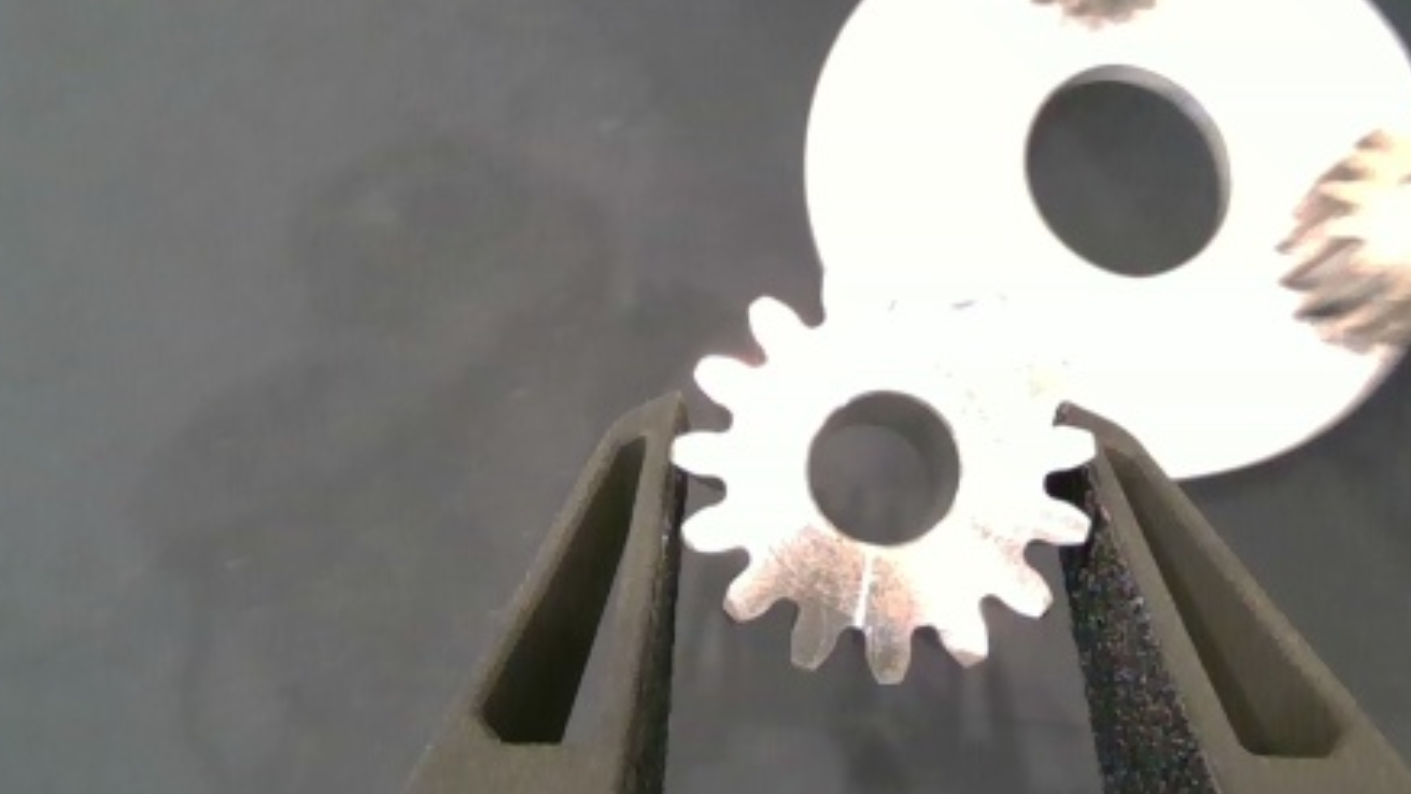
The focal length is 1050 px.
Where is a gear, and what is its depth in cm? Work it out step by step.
Location: (918, 356)
Edge pixels: (875, 675), (887, 311)
Size in pixels = sqrt((887 - 875)**2 + (675 - 311)**2) = 364 px
True size ~ 3.6 cm
Distance from the camera = focal length * true size / size in pixels = 1050 * 3.6 / 364 = 10.4 cm
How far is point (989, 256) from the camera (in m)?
0.228
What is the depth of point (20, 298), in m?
0.227
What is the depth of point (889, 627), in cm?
10.0
